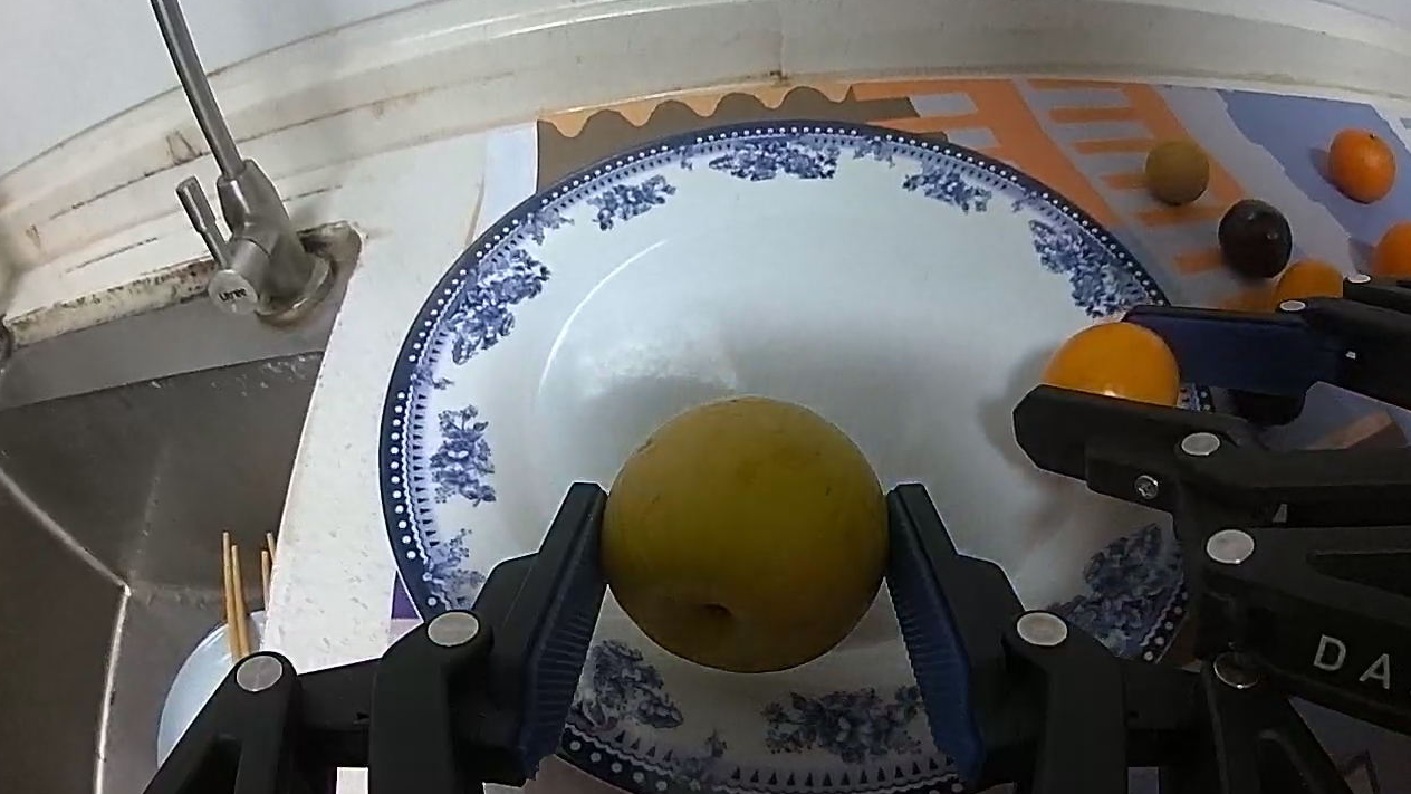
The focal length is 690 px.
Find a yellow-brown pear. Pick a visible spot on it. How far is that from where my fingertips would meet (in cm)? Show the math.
Where the fingertips would meet: at (744, 502), depth ~ 13.1 cm
Yellow-brown pear: at (744, 535), depth ~ 9.5 cm
Ahead = object depth - fingertip depth = 9.5 - 13.1 = -3.6 cm
Right of the fingertips ~ 0.0 cm
Down from the fingertips ~ -0.5 cm
Straight-line distance = sqrt(ahead**2 + right**2 + down**2) = sqrt((-3.6)**2 + 0.0**2 + (-0.5)**2) = 3.6 cm
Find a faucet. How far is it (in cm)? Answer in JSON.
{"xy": [194, 101], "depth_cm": 17.2}
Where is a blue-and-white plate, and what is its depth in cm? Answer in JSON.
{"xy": [574, 235], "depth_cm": 21.3}
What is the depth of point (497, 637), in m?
0.08
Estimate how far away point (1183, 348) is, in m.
0.15
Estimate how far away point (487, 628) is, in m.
0.07
